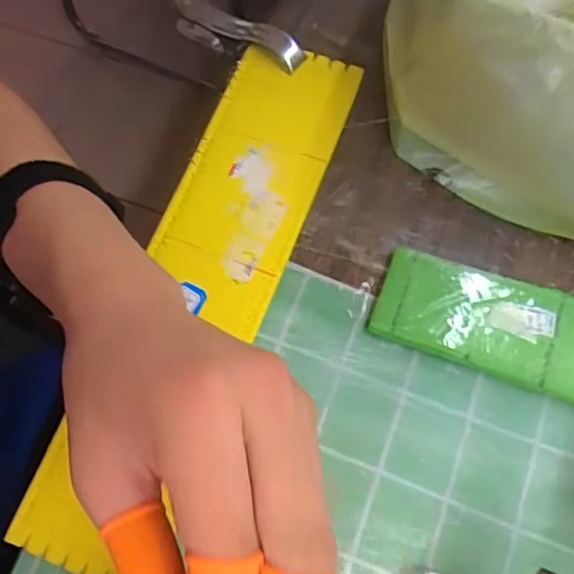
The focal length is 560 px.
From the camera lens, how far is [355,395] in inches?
12.89

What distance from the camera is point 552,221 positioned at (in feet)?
1.181

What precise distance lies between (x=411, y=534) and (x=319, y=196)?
0.676ft

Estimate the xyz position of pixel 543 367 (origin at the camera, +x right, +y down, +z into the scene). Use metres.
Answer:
(0.142, 0.046, 0.325)

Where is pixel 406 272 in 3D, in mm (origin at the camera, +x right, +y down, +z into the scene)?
(70, -8, 339)

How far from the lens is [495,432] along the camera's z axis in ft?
1.056

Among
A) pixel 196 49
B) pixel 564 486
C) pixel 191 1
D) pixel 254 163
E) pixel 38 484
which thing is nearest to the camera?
pixel 38 484

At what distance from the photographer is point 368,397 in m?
0.328

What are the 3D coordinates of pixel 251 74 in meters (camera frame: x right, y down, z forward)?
(-0.025, -0.144, 0.388)

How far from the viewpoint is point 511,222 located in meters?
0.371

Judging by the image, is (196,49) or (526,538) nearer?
(526,538)

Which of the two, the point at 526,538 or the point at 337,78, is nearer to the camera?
the point at 526,538

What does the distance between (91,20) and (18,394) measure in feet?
3.474

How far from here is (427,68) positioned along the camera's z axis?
1.097ft

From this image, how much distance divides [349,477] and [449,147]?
211 millimetres

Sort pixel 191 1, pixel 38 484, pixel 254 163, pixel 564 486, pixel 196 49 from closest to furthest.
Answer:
1. pixel 38 484
2. pixel 564 486
3. pixel 254 163
4. pixel 191 1
5. pixel 196 49

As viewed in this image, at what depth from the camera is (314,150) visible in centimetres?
36.3

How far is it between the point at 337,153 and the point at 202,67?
2.935 feet

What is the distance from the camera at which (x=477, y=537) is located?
30.2cm

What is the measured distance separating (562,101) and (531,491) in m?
0.207

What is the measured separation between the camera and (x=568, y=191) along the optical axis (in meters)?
0.344

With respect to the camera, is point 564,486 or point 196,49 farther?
point 196,49

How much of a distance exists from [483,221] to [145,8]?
0.997 m
